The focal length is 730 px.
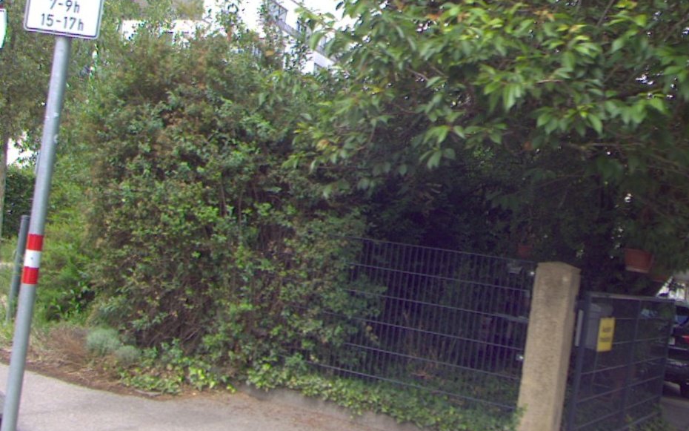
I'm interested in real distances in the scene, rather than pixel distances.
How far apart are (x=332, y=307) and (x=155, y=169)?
1869mm

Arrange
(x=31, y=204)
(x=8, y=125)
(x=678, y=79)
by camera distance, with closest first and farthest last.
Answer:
(x=678, y=79) < (x=8, y=125) < (x=31, y=204)

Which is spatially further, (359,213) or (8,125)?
(8,125)

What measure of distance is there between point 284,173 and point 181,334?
2.02 metres

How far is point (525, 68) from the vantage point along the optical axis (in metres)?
3.81

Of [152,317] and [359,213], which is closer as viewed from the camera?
[152,317]

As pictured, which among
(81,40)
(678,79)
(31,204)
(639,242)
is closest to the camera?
(678,79)

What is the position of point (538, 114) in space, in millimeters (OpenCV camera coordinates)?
(1039, -517, 3863)

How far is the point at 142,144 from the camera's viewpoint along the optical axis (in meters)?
6.08

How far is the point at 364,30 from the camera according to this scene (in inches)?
144

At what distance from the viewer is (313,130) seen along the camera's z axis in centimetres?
610

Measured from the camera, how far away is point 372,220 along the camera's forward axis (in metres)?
7.28

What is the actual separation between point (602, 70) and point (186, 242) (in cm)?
355

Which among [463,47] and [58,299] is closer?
[463,47]

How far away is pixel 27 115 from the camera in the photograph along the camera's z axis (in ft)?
33.0

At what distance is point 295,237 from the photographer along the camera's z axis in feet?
20.0

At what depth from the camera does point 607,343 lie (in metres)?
5.55

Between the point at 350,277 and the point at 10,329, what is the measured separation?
11.6 ft

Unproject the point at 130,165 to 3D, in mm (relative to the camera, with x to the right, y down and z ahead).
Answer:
(-1749, -387, 6173)

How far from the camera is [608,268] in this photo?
7.32m

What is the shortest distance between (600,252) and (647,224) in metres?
1.27

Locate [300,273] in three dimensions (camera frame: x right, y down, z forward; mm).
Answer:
(-358, 466, 6099)

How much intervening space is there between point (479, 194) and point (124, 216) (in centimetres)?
706
